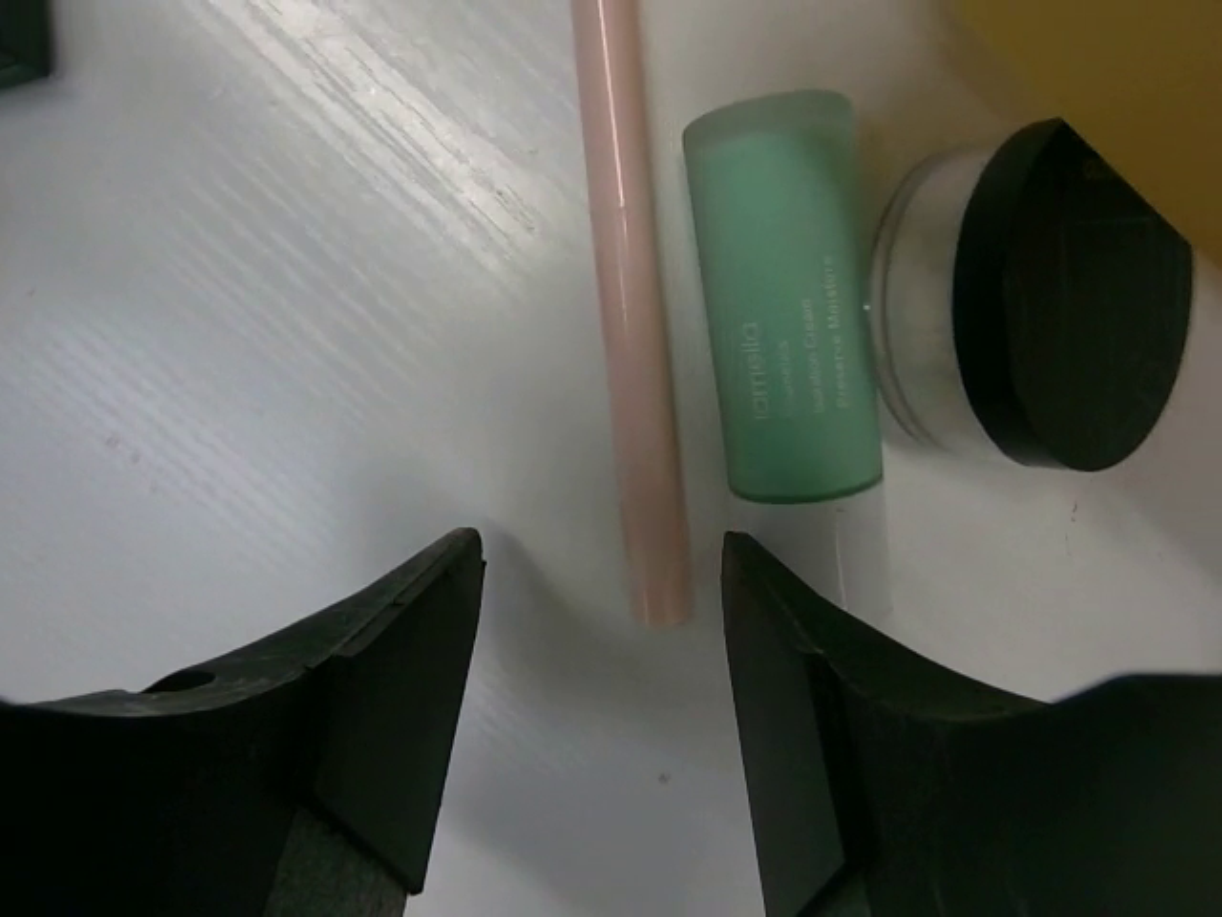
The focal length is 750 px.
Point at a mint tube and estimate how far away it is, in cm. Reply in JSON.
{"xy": [779, 306], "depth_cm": 13.2}
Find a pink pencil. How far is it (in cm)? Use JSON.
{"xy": [640, 383], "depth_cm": 15.3}
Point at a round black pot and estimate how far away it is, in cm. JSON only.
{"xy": [1041, 297], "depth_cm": 11.7}
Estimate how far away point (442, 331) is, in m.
0.154
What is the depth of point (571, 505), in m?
0.164
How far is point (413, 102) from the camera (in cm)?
14.5
